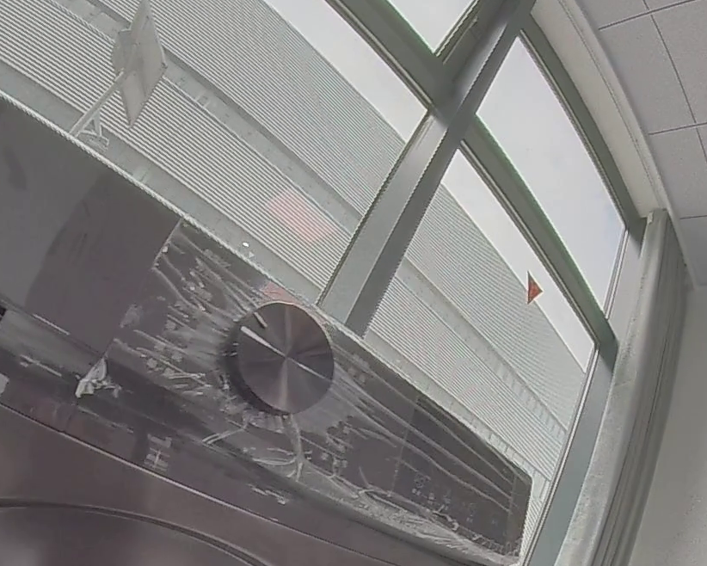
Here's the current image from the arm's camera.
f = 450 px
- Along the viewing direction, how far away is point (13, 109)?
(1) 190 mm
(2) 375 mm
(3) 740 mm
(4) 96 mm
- 1
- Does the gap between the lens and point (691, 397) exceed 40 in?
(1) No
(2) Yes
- 2
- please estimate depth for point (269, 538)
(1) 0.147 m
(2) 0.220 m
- 2
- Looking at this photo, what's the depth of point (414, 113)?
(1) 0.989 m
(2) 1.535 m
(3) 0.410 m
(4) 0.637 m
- 2
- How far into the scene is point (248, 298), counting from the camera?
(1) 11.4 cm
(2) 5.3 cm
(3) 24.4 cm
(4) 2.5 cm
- 3
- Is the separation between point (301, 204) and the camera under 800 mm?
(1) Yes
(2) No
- 2
